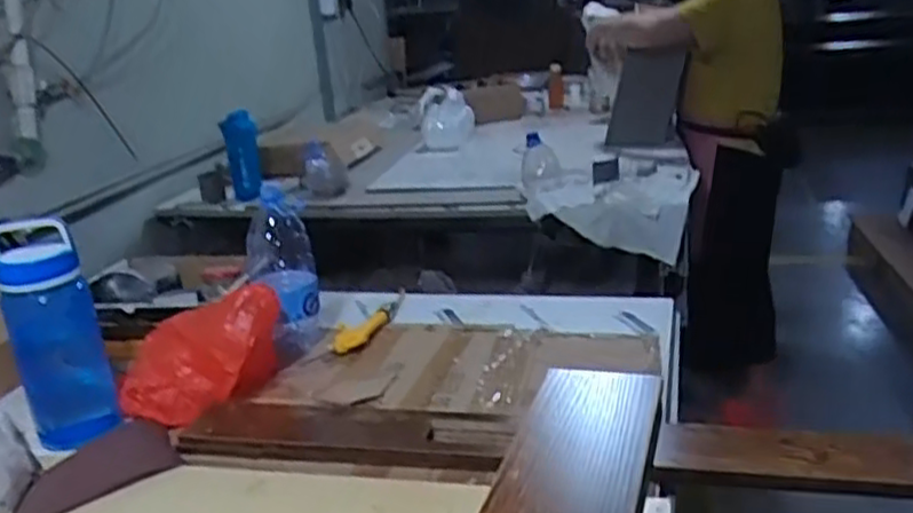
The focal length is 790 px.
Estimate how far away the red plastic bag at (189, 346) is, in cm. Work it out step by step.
Opposite edges: (119, 404), (279, 314)
True size: about 24.7 cm
Size in pixels = sqrt((279 - 119)^2 + (404 - 314)^2) = 184 px
Distance = focal length * true size / size in pixels = 790 * 24.7 / 184 = 106.0 cm
